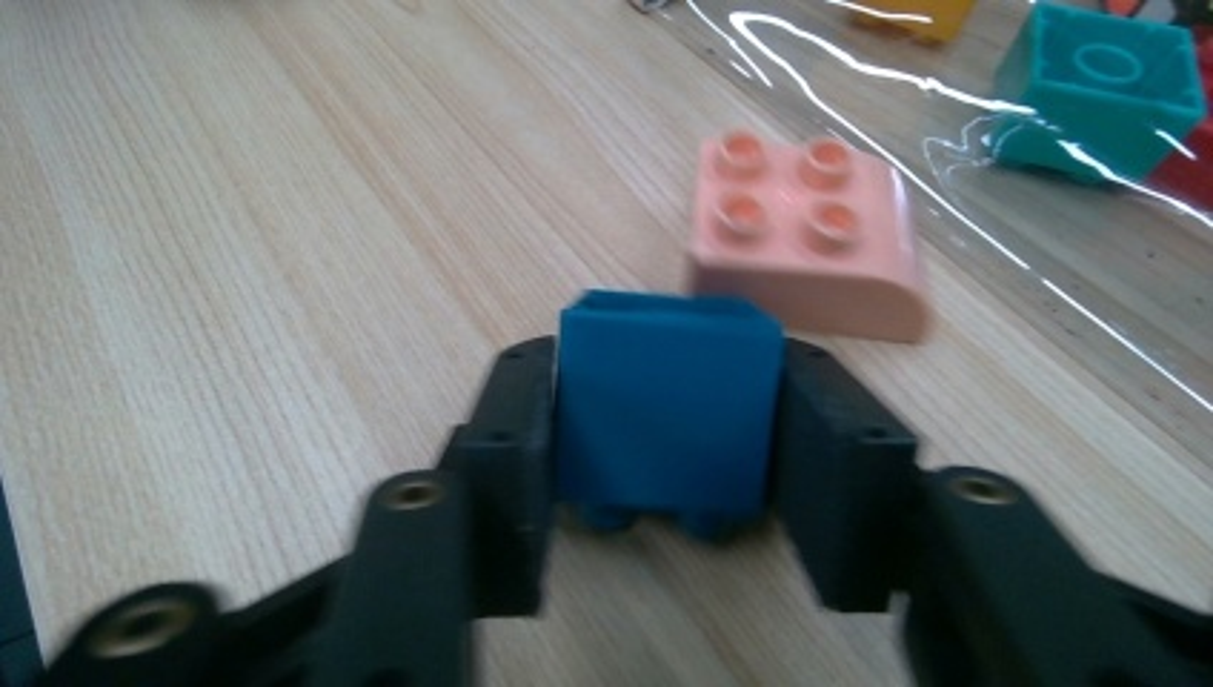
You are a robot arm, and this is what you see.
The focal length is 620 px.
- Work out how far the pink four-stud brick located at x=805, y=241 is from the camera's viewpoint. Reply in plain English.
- It's about 10.8 cm away.
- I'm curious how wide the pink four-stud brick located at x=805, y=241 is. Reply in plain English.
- Approximately 3.9 cm.
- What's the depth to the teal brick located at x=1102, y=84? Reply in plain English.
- I'd say 12.8 cm.
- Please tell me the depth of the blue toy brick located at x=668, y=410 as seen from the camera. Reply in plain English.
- Estimated at 8.2 cm.
